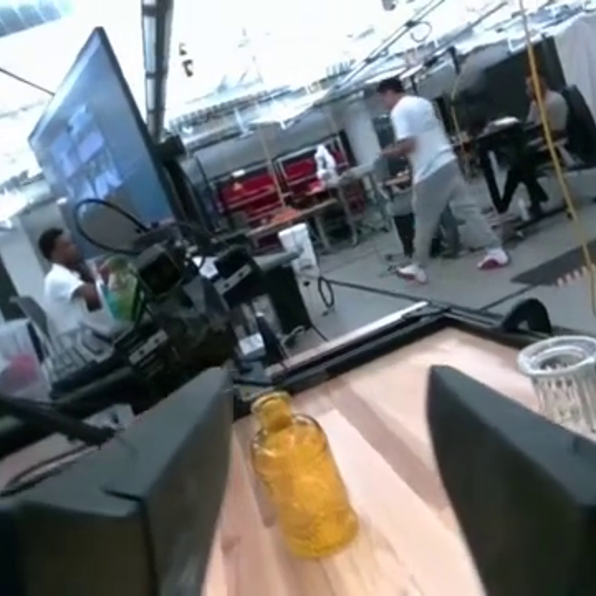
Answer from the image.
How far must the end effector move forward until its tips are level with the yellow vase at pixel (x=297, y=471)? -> I'd say 0.244 metres.
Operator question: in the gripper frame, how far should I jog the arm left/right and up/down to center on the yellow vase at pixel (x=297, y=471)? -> The gripper should go 0.003 metres right and 0.212 metres down.
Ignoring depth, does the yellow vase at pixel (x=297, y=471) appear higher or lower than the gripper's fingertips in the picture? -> The yellow vase at pixel (x=297, y=471) is lower in the picture.
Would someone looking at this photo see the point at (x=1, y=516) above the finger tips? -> No.
